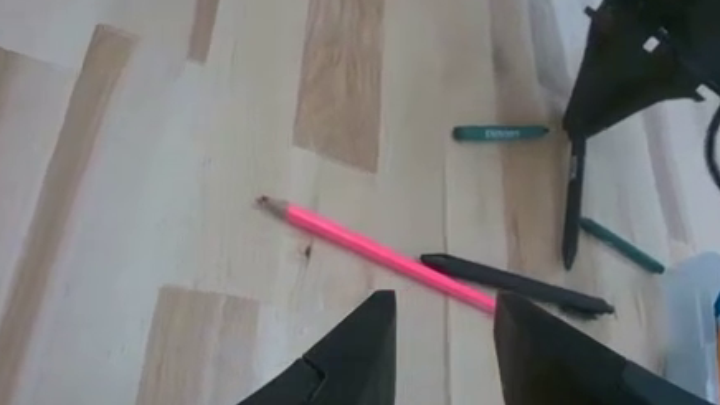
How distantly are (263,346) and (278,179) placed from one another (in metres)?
0.072

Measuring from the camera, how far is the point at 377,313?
0.304 ft

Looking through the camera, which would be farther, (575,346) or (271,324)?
(271,324)

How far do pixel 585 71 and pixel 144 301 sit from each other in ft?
0.977

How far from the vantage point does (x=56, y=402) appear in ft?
0.552

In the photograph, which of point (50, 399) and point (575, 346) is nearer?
point (575, 346)

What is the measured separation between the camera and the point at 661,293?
36.3 centimetres

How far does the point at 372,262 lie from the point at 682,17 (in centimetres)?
22.4

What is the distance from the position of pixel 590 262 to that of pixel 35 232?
0.980 ft

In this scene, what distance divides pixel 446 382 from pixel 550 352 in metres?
0.181

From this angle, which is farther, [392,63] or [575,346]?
[392,63]

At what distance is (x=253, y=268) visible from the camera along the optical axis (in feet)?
0.714

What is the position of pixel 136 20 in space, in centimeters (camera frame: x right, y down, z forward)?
(-9.3, -7.6, 23.3)

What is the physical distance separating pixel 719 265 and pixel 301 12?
0.324 meters

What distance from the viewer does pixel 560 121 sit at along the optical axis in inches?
14.82

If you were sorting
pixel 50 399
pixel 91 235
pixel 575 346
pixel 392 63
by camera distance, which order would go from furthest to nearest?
pixel 392 63
pixel 91 235
pixel 50 399
pixel 575 346

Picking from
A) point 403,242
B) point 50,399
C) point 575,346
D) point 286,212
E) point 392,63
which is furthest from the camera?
point 392,63

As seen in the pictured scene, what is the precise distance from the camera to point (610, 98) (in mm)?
339

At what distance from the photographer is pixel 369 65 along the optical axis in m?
0.295

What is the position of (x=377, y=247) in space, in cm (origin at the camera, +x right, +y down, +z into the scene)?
(0.9, 2.1, 24.9)

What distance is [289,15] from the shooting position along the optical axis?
10.96 inches

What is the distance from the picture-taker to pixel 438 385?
0.792 ft

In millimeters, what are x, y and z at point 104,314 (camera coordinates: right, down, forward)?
(-85, 38, 184)
